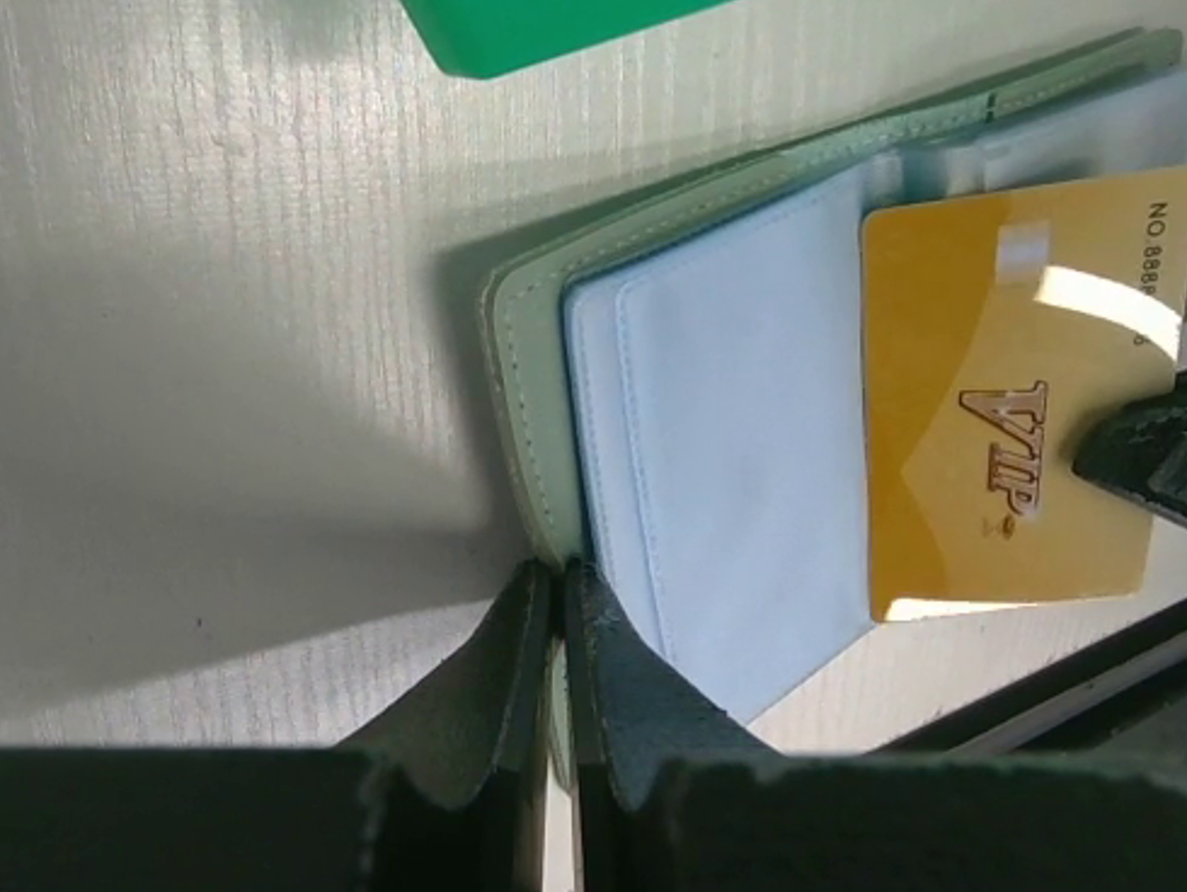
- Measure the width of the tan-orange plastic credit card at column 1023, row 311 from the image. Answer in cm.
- 5.3 centimeters.
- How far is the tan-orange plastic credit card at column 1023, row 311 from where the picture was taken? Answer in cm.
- 15.8 centimeters.
